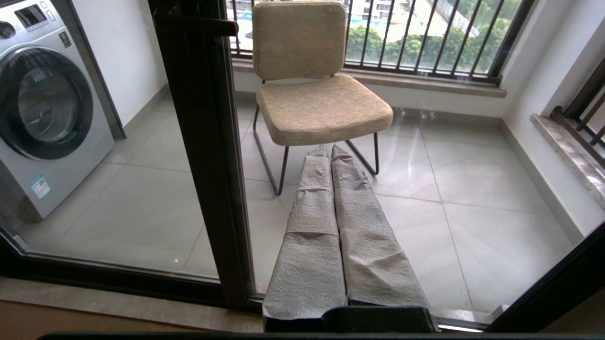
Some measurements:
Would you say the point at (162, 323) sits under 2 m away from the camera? Yes
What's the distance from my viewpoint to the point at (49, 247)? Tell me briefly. Looks like 1.34 m.
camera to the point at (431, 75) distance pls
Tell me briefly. About 2.04 m.
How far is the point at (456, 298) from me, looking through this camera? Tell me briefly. The camera is 1.23 m from the point at (456, 298).
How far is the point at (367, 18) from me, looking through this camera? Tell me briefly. Maybe 1.87 m.
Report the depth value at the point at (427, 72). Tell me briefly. 2.03 m.
